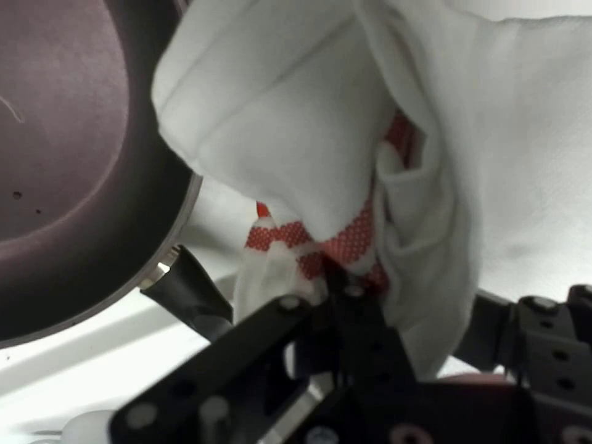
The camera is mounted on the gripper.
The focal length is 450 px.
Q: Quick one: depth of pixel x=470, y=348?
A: 13.3 cm
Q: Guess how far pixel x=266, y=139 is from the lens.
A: 12.9 cm
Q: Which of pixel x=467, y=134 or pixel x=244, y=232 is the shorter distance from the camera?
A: Pixel x=467, y=134
